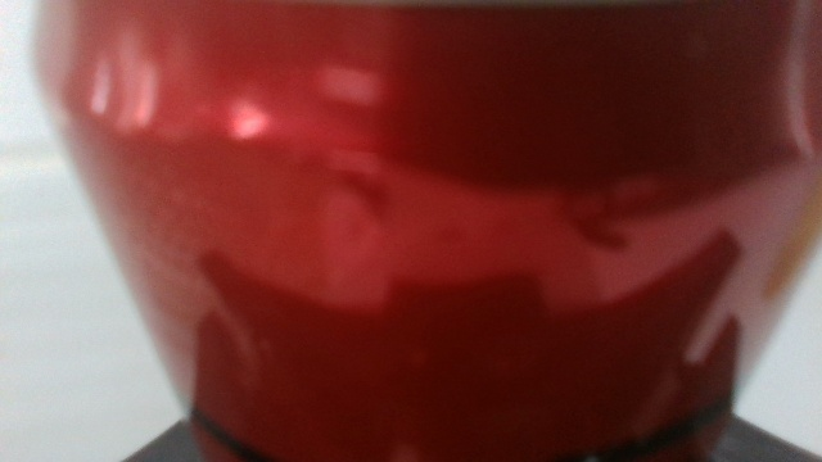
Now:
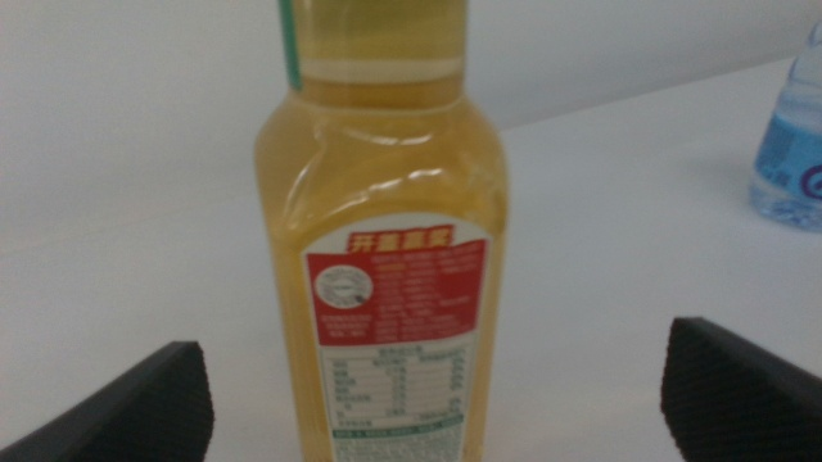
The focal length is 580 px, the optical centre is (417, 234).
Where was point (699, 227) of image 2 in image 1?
out of view
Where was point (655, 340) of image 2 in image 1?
out of view
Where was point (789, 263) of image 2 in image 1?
out of view
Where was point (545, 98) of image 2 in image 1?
out of view
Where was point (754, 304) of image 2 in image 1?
out of view
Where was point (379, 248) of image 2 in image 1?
moved
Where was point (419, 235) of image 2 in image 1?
moved
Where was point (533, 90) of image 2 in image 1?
out of view
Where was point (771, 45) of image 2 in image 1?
out of view
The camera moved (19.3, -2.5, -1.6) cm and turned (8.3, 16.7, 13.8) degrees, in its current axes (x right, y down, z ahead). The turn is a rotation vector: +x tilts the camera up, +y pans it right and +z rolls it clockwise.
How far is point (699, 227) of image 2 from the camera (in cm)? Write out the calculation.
In image 1: out of view, so can't triangulate
Depth by eye ≈ 32.3 cm
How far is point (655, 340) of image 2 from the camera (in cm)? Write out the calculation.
In image 1: out of view, so can't triangulate
Depth by eye ≈ 26.1 cm
